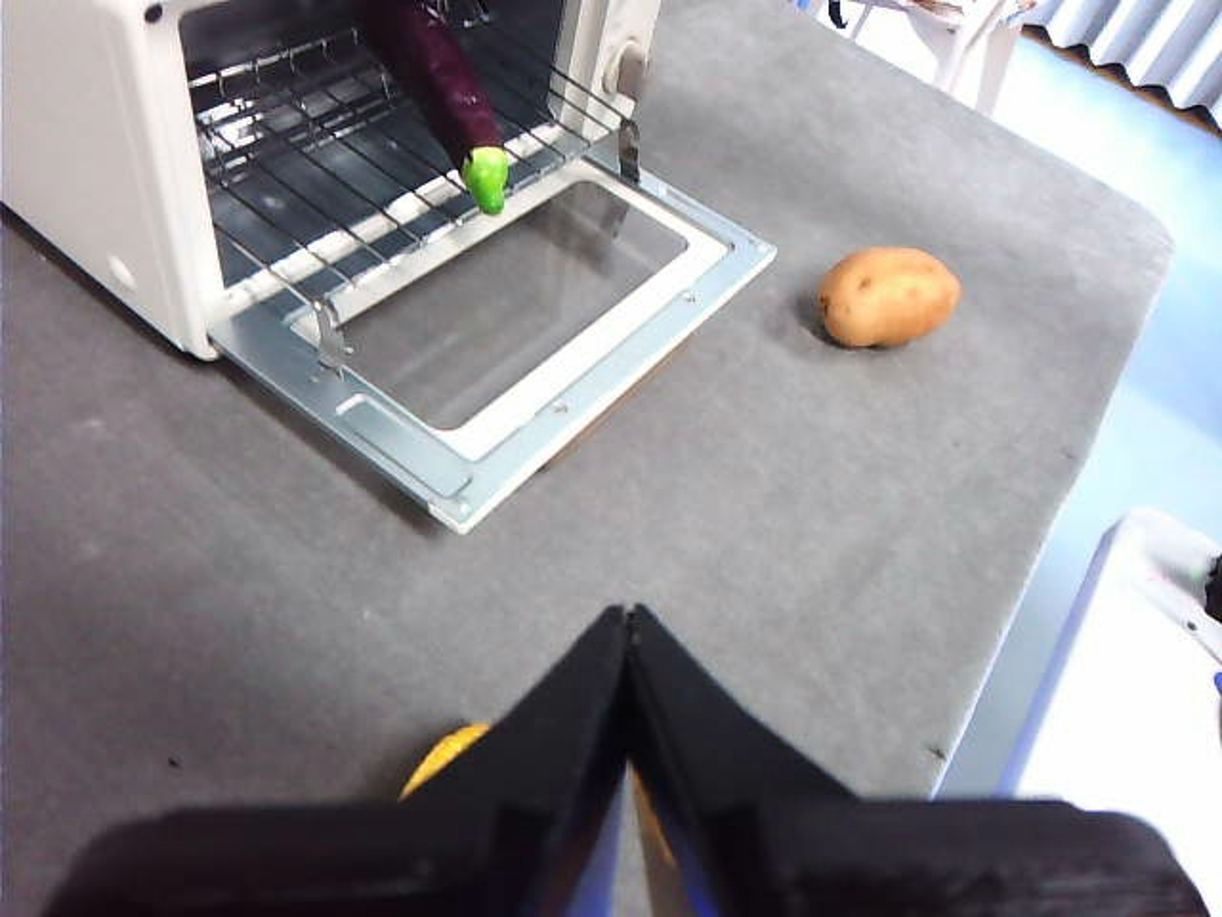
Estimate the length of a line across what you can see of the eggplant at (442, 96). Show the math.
Real size: about 3.4 cm
Opposite edges: (423, 110), (476, 74)
Apparent size = sqrt((476 - 423)^2 + (110 - 74)^2) = 64 px
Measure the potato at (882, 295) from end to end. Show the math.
Real size: about 9.0 cm
Opposite edges: (818, 299), (959, 292)
Apparent size = sqrt((959 - 818)^2 + (299 - 292)^2) = 141 px
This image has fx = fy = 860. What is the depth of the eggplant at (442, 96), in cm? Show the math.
Distance from the camera = focal length * real size / apparent size = 860 * 3.4 / 64 = 45.7 cm
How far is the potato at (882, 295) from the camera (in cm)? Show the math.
Distance from the camera = focal length * real size / apparent size = 860 * 9.0 / 141 = 54.9 cm
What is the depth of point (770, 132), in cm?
71.8
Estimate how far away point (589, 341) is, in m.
0.461
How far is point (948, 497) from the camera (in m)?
0.511
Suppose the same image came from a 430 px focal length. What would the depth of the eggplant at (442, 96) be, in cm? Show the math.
Distance from the camera = focal length * real size / apparent size = 430 * 3.4 / 64 = 22.8 cm
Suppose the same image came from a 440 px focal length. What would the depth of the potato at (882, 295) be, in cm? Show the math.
Distance from the camera = focal length * real size / apparent size = 440 * 9.0 / 141 = 28.1 cm
